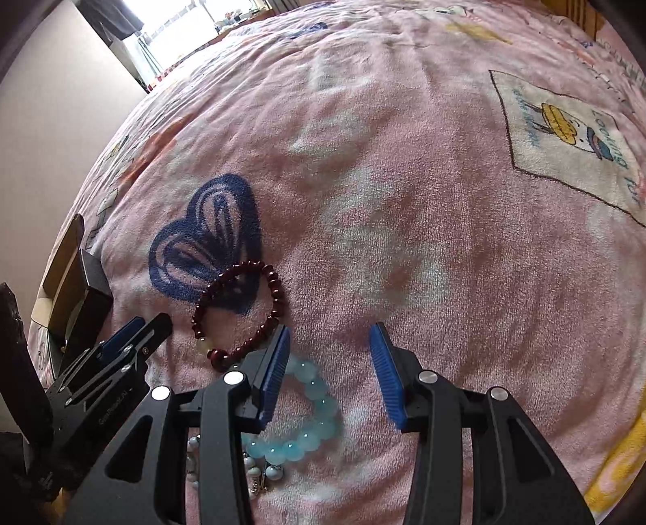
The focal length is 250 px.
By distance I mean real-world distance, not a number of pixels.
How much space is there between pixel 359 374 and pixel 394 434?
36 mm

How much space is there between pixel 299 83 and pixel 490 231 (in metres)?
0.257

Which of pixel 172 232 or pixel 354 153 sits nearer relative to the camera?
pixel 354 153

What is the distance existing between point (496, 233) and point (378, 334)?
0.081 metres

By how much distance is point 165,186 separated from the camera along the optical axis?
223mm

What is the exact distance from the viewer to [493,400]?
0.054 metres

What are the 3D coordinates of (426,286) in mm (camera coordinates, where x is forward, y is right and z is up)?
(115, 51, -12)

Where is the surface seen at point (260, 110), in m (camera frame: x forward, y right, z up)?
(0.223, -0.066, 0.161)

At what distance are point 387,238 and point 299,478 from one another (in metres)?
0.140

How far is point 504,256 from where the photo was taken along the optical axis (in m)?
0.101

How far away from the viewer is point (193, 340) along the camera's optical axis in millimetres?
146

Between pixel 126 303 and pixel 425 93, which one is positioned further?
pixel 126 303

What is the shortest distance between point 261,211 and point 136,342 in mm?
126

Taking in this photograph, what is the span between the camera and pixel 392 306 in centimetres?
11.9

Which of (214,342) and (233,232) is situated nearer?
(214,342)

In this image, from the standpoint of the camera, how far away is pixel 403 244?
125 mm

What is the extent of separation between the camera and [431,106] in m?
0.149

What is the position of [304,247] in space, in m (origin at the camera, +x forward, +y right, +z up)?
(0.147, -0.011, 0.009)

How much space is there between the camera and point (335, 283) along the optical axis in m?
0.133

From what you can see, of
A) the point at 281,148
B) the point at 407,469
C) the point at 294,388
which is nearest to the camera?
the point at 407,469

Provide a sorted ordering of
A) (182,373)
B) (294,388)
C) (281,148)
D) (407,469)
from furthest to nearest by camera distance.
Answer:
(281,148) > (182,373) > (294,388) > (407,469)

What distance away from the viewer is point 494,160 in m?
0.119

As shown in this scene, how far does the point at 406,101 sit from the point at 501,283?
0.152m
